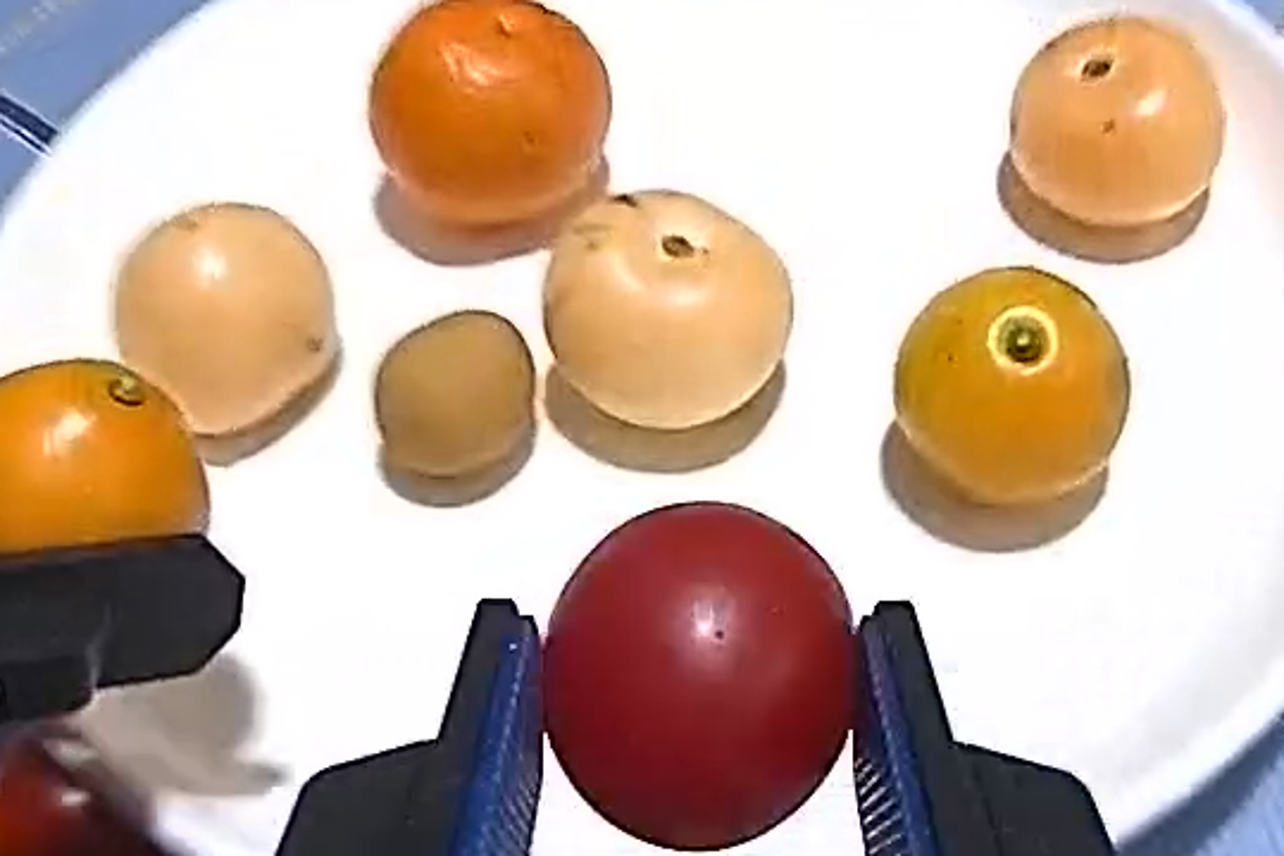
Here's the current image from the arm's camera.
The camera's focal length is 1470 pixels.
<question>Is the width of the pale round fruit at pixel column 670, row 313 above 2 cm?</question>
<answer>Yes</answer>
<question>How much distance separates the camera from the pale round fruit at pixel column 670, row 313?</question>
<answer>Roughly 23.0 cm from the viewpoint.</answer>
